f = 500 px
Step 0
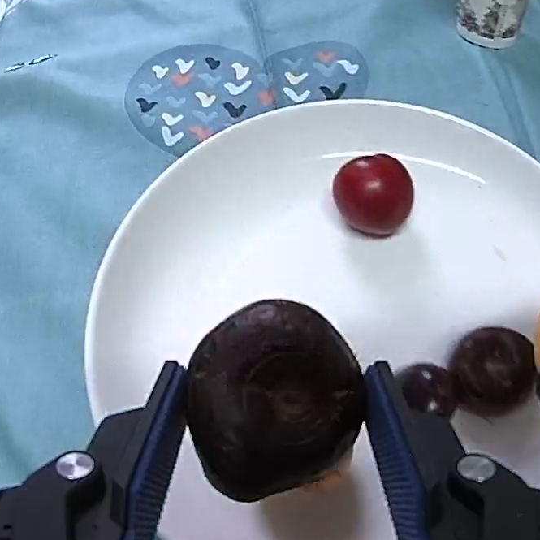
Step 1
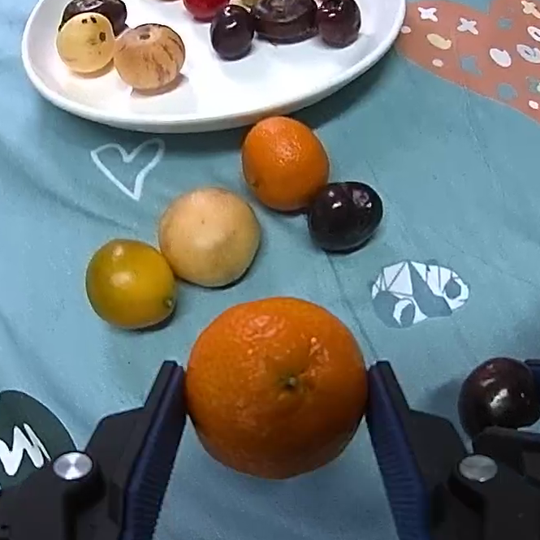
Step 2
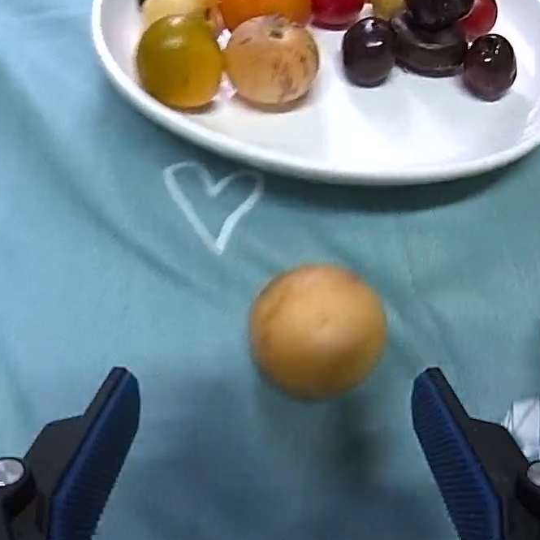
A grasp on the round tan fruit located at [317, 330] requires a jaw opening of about 1.8 inches.
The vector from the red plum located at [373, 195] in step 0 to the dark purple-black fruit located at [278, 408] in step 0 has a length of 5.8 inches.
